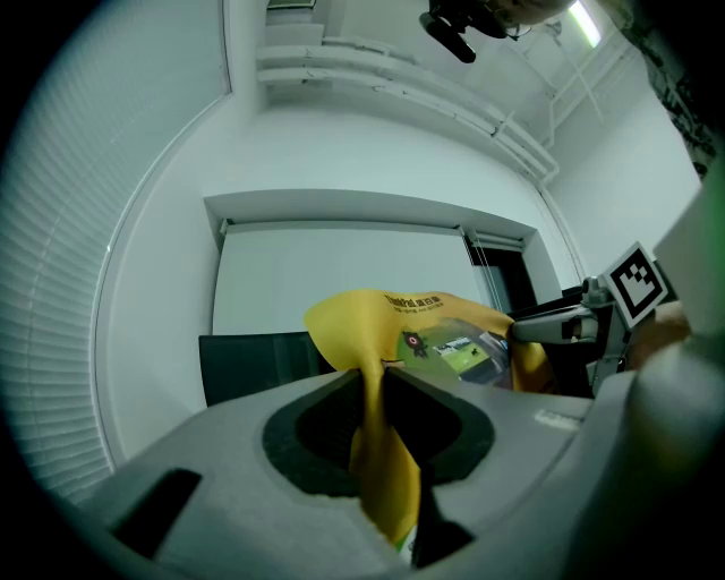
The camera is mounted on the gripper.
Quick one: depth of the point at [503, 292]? 1.295 meters
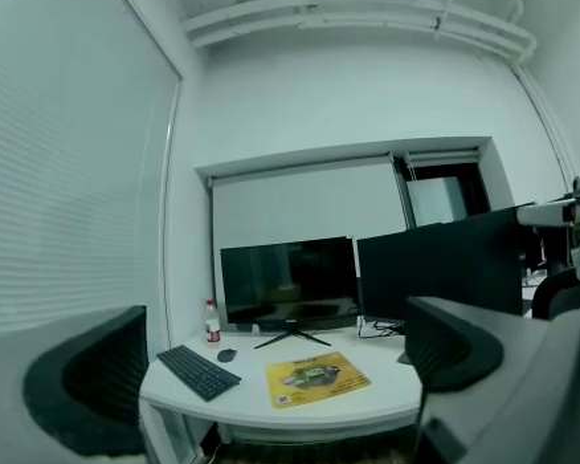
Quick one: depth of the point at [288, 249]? 0.883 meters
